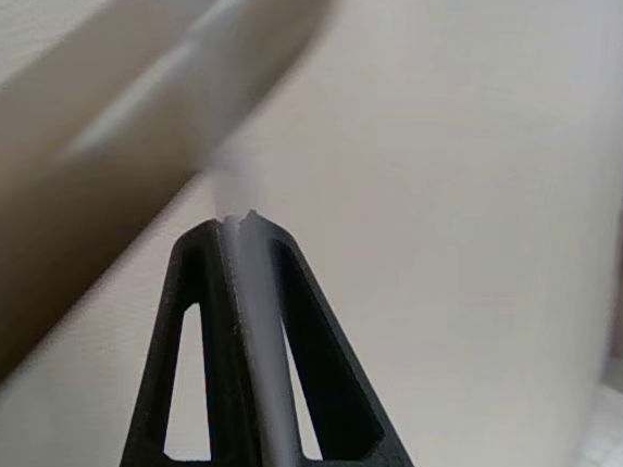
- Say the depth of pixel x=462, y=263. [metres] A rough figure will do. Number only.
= 0.55
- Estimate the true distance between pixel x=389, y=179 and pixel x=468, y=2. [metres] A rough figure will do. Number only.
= 0.11
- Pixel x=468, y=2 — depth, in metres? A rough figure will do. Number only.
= 0.43
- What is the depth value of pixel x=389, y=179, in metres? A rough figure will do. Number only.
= 0.42
